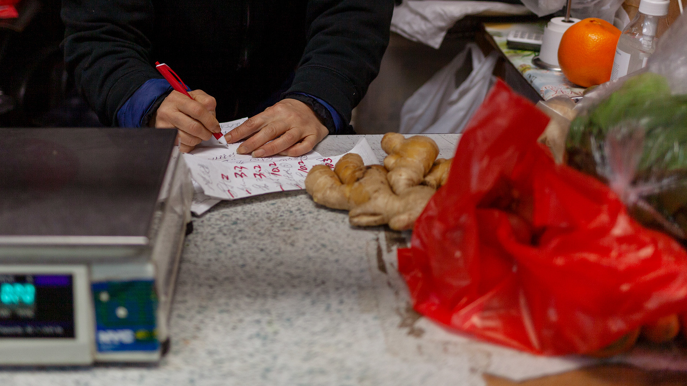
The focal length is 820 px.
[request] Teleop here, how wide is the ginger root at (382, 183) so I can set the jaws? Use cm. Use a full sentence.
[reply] The width of the ginger root at (382, 183) is 9.2 cm.
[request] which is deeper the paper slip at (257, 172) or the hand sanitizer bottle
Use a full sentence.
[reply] Measured from the camera, the farther of the paper slip at (257, 172) and the hand sanitizer bottle is the hand sanitizer bottle.
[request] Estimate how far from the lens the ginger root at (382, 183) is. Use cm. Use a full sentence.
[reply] By my estimate, the ginger root at (382, 183) is 80.4 cm from the camera.
